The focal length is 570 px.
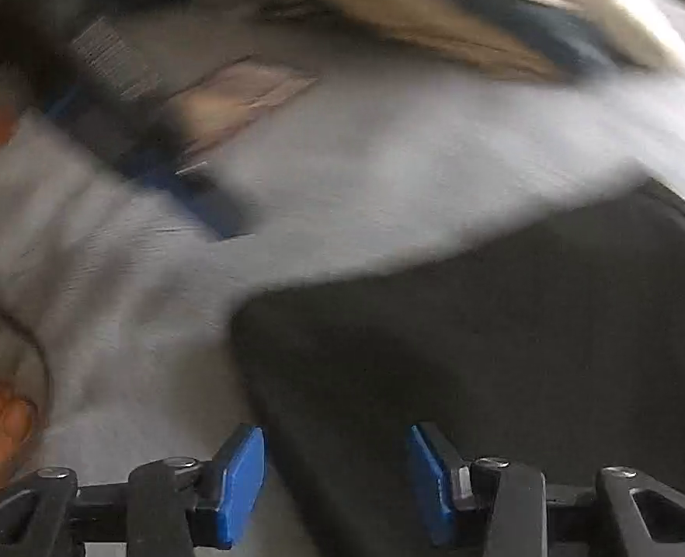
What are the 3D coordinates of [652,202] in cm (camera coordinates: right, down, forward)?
(17.2, -4.4, 28.9)

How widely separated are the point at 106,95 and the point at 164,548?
16.9cm

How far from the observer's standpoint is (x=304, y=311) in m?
0.233

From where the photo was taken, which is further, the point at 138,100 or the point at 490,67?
the point at 490,67

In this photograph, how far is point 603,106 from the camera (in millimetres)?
379

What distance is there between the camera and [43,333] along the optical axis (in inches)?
9.41

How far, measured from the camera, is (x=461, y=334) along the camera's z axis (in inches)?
8.89

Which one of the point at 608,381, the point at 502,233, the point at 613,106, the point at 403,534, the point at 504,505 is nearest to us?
the point at 504,505

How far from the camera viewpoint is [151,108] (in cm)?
20.0

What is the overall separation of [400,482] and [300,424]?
4.0 cm

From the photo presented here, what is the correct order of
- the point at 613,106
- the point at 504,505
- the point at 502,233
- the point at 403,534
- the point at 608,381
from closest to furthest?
the point at 504,505
the point at 403,534
the point at 608,381
the point at 502,233
the point at 613,106

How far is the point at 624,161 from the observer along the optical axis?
1.083 feet

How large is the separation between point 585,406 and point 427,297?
7.8 centimetres

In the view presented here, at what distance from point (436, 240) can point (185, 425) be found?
139mm

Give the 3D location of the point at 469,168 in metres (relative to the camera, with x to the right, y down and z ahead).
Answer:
(0.069, -0.060, 0.310)

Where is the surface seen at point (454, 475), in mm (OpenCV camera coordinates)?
(20, 34, 97)

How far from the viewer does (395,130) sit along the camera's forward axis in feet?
1.092

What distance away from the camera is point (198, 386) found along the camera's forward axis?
212mm

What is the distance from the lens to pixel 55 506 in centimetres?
7.2

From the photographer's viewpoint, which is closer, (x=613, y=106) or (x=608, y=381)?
(x=608, y=381)

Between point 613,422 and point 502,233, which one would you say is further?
point 502,233

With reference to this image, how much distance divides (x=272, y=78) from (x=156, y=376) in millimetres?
236

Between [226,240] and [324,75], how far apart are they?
0.171 m
